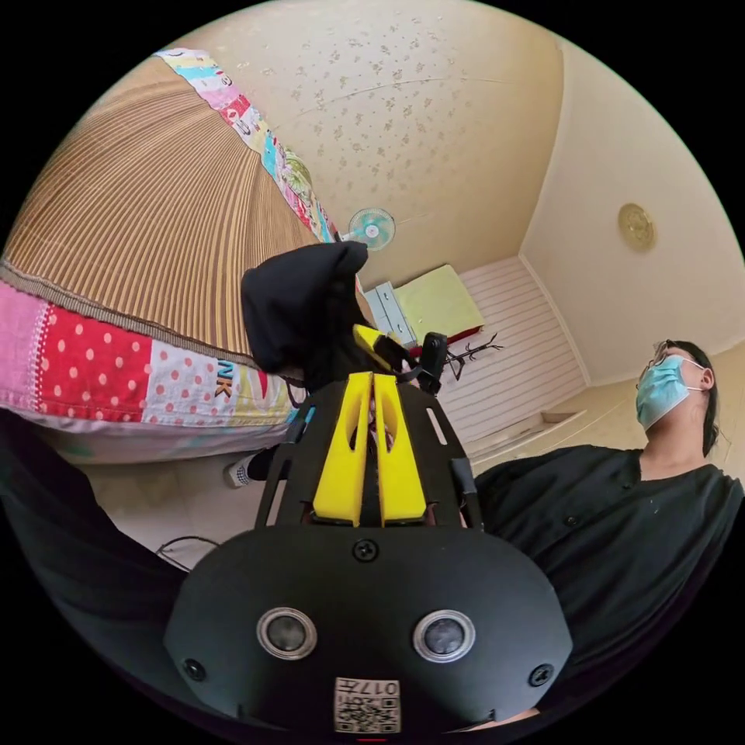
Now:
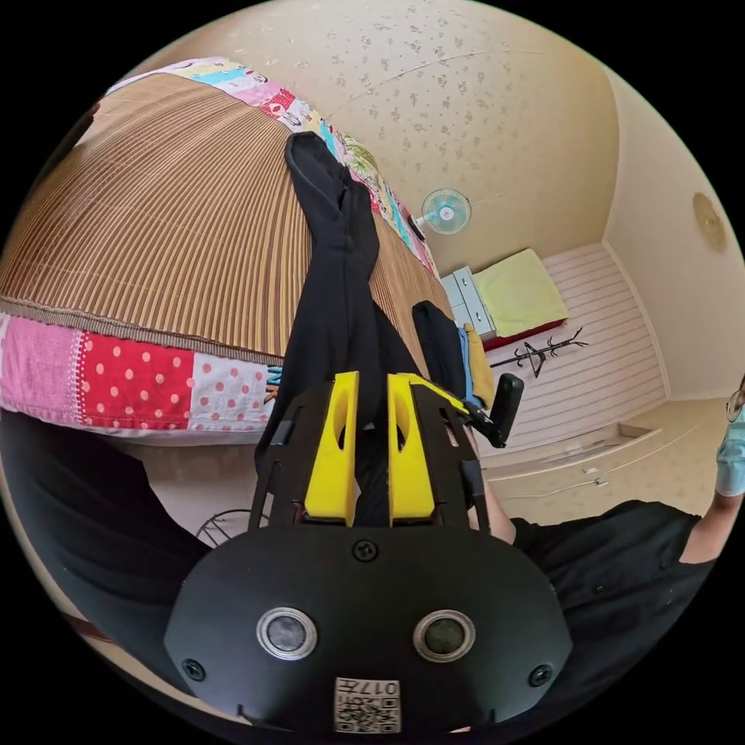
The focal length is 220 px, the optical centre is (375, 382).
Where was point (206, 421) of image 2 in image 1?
[160, 412]
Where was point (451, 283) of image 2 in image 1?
[373, 297]
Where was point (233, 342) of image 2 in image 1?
[186, 333]
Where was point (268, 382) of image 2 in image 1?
[219, 375]
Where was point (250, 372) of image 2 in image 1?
[202, 363]
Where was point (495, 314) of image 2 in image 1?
[415, 325]
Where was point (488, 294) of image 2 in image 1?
[408, 307]
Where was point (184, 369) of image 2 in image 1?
[142, 354]
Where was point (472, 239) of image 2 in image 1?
[394, 255]
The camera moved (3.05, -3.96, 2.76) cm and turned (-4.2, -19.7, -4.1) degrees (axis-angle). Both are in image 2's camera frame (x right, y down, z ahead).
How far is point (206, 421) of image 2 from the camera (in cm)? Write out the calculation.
In image 1: (160, 412)
Lens distortion: too large to triangulate
Estimated depth ~ 20.1 cm
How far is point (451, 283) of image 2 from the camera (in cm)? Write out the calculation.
In image 1: (373, 297)
Lens distortion: too large to triangulate
Estimated depth ~ 253.1 cm
